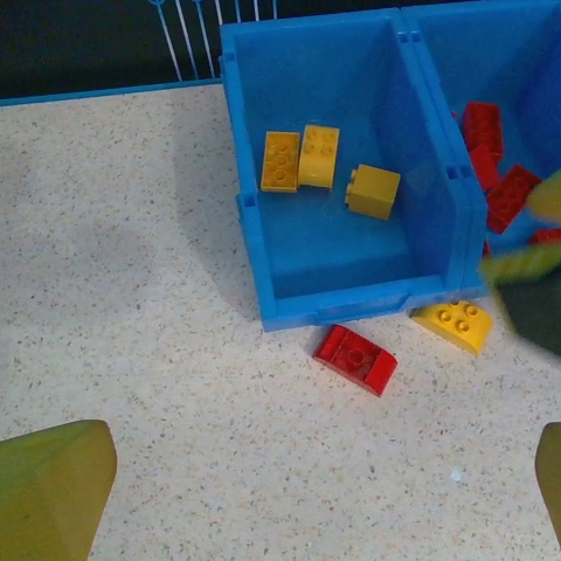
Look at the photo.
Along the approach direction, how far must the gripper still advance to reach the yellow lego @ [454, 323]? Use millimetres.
250 millimetres

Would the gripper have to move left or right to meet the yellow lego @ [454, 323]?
right

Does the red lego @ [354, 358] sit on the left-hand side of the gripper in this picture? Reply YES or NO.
NO

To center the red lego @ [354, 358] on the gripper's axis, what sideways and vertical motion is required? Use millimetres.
right by 25 millimetres, down by 146 millimetres

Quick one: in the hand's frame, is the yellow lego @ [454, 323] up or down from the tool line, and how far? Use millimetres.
down by 128 millimetres

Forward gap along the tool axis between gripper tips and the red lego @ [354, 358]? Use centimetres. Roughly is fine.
23 centimetres

